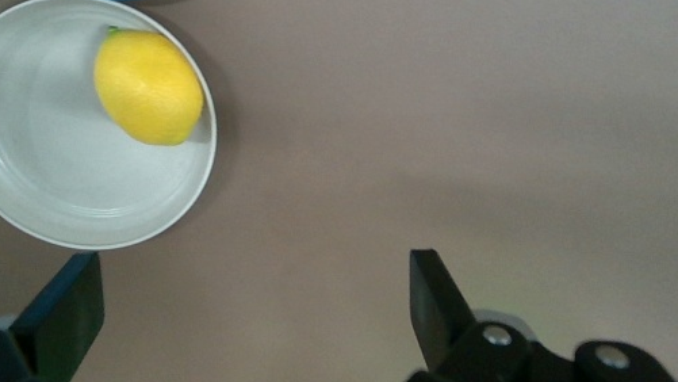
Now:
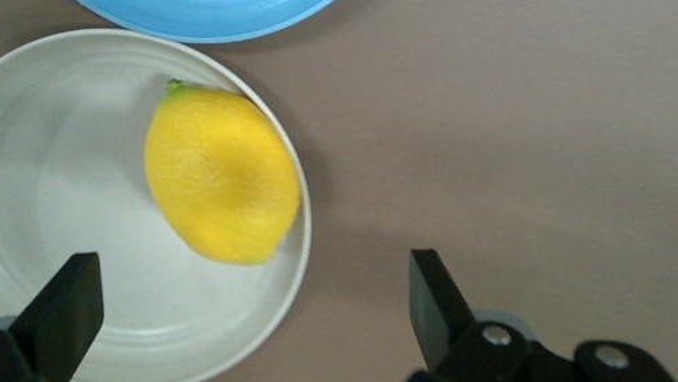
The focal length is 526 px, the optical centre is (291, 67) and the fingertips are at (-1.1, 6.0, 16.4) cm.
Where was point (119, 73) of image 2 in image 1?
[76, 26]
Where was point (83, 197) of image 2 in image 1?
[60, 116]
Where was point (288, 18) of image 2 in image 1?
out of view
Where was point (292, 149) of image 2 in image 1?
[196, 66]
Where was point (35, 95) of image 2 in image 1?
[19, 46]
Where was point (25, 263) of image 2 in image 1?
[23, 166]
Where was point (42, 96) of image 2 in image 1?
[24, 47]
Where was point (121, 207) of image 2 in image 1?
[87, 121]
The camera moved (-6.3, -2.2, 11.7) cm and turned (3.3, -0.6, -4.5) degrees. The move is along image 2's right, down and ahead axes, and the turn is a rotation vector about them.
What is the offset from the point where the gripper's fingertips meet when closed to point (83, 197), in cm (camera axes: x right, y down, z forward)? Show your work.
Same point in image 1: (60, 116)
Lens distortion: small
Without the rotation = (60, 116) rotated by (-3.3, 0.6, 4.5) degrees = (61, 128)
Disparity in y = 128 - 197 = -69 px
Pixels from centre = 128 - 67 = 61 px
Depth = (focal length · move down - pixels from centre · move ahead) / disparity = (526 · (-2.2) - 61 · 11.7) / (-69) = (-1157.2 - 713.7) / (-69) = -1870.9 / (-69) = 27.1 cm
Right of the camera = (x - centre x) · depth / focal length = (83 - 291) · 27.1 / 526 = -10.7 cm
Down from the camera = (y - centre y) · depth / focal length = (197 - 67) · 27.1 / 526 = 6.7 cm
Offset = (right, down, depth) - fingertips = (-10.7, 6.7, 27.1) - (-1.1, 6.0, 16.4) = (-9.6, 0.7, 10.7) cm
Between the fingers? no
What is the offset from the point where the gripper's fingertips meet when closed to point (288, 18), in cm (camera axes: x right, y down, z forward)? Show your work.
Same point in image 1: out of view, so can't triangulate
Depth ≈ 23.3 cm
Right of the camera = (x - centre x) · depth / focal length = (288 - 291) · 23.3 / 526 = -0.1 cm
Down from the camera = (y - centre y) · depth / focal length = (18 - 67) · 23.3 / 526 = -2.2 cm
Offset = (right, down, depth) - fingertips = (-0.1, -2.2, 23.3) - (-1.1, 6.0, 16.4) = (1.0, -8.2, 6.9) cm
Between the fingers? no
